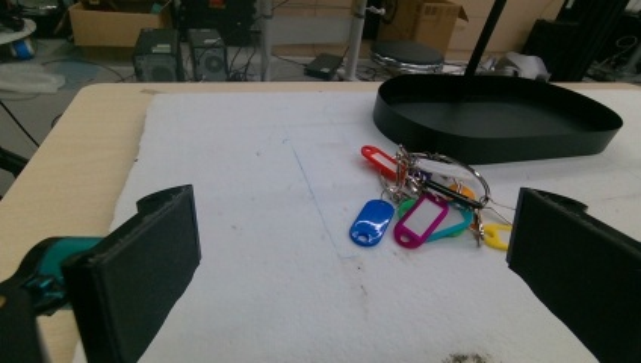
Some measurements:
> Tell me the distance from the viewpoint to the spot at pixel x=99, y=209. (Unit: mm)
Estimated at 242 millimetres.
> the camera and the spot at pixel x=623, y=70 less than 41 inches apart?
no
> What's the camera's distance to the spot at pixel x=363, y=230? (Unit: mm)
The spot at pixel x=363, y=230 sits about 222 millimetres away.
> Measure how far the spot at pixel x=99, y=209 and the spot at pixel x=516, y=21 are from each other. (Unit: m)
They're about 2.964 metres apart.
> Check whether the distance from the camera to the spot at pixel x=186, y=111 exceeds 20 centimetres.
yes
